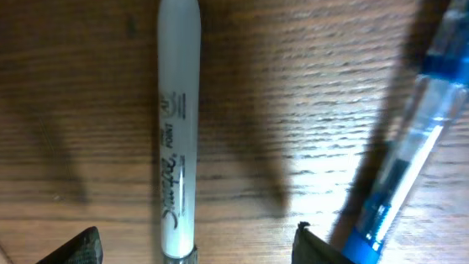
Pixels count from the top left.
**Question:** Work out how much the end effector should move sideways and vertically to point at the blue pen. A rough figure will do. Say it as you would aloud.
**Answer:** Seven centimetres to the right, five centimetres up.

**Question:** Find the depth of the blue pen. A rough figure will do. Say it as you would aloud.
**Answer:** Seven centimetres.

